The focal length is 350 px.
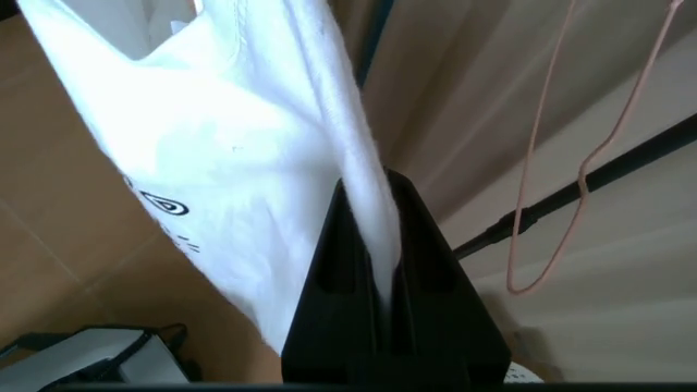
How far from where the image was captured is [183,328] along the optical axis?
0.91m

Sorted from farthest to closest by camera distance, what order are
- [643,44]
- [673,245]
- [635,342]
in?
[635,342] > [673,245] > [643,44]

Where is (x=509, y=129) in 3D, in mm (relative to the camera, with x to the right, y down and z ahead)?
(330, -139, 707)

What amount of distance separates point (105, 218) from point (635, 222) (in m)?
1.44

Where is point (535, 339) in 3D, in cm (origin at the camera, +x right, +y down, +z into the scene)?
(65.6, 49.3, 120.5)

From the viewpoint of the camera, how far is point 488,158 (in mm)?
793

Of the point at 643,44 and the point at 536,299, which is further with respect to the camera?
the point at 536,299

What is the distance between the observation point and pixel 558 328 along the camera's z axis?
3.505ft

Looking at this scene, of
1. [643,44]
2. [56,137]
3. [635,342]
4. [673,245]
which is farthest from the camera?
[56,137]

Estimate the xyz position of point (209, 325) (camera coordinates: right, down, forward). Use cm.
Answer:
(-43.7, 40.9, 111.6)

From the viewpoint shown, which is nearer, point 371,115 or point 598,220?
point 598,220

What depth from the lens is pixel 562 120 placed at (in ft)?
1.93

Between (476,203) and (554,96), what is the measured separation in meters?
0.35

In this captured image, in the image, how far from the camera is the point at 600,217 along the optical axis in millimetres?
679

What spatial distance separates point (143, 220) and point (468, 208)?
41.68 inches

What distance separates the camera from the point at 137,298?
109.7 cm

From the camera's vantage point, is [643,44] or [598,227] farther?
[598,227]

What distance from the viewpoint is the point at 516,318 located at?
1.18m

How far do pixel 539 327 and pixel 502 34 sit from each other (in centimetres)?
97.5

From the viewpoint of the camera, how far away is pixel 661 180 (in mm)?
548

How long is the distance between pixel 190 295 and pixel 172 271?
0.331 ft

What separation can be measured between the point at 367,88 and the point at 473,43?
0.979 ft

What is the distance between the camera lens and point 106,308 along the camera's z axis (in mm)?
1063
